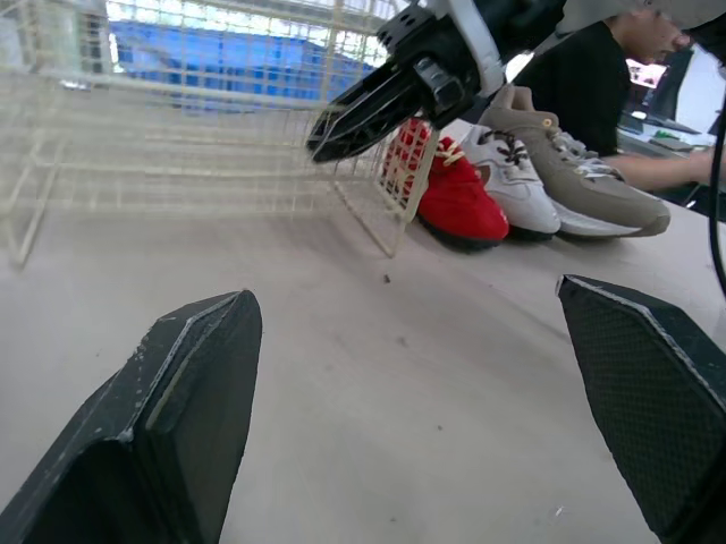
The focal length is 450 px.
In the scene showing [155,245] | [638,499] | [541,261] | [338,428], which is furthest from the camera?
[541,261]

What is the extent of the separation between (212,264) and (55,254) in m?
0.082

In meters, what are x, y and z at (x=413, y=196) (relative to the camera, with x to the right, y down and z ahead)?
(0.036, -0.053, 0.330)

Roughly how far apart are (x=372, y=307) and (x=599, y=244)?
0.969 feet

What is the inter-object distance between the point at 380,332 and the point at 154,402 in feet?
0.652

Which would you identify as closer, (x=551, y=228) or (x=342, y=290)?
(x=342, y=290)

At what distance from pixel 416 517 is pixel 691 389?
13.0 centimetres

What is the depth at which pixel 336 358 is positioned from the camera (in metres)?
0.228

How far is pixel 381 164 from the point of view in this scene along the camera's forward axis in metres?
0.380

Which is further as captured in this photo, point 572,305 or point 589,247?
point 589,247

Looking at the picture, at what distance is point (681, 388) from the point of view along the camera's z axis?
0.062m

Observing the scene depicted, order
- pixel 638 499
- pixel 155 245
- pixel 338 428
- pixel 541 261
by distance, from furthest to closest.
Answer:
pixel 541 261
pixel 155 245
pixel 338 428
pixel 638 499

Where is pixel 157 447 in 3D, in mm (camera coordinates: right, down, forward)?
(-26, 22, 55)

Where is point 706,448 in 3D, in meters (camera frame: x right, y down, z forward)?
(0.045, 0.024, 0.059)

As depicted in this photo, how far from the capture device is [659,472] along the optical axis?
67 mm

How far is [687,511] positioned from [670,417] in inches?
0.49

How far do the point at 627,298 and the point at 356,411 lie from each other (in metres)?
0.145

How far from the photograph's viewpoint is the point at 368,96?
0.270 metres

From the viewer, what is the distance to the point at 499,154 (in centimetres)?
42.6

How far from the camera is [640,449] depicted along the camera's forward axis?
7.2 cm

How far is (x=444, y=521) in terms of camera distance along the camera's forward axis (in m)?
0.165

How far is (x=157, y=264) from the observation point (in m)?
0.256
